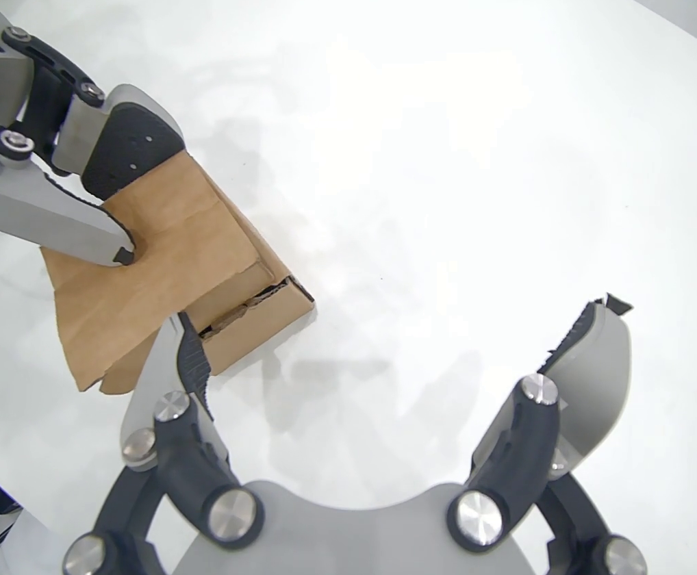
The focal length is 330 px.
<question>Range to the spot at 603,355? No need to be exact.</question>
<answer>75 mm.</answer>
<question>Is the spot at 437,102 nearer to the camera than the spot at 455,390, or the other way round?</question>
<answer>The spot at 455,390.</answer>
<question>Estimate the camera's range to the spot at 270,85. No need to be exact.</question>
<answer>252 mm.</answer>
